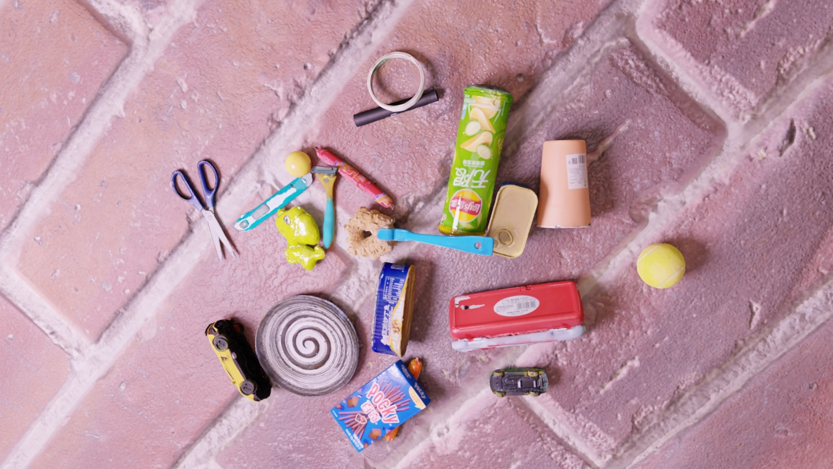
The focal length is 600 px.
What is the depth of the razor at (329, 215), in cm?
93.6
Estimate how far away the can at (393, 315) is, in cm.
93.1
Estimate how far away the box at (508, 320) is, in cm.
91.6
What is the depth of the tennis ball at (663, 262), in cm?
86.2
